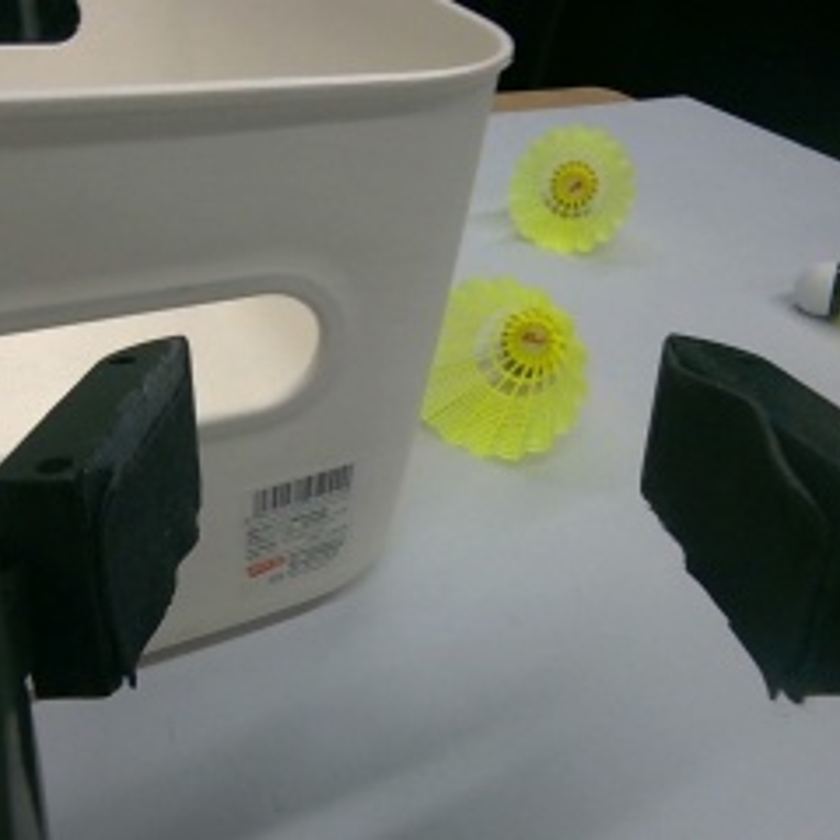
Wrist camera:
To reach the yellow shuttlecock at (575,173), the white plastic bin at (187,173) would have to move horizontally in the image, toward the right.
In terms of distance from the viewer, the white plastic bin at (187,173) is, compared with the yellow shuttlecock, closer.
